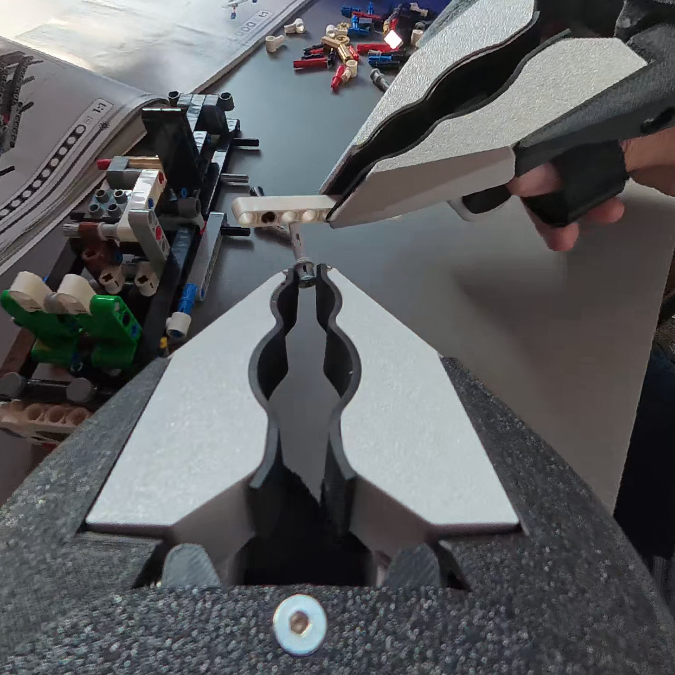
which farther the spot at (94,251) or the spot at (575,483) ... spot at (94,251)
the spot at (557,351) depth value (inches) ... 7.6
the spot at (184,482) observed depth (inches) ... 2.7
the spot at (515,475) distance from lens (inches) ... 2.9
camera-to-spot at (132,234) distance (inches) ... 6.5
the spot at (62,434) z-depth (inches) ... 5.9
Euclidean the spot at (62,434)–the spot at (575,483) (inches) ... 6.2
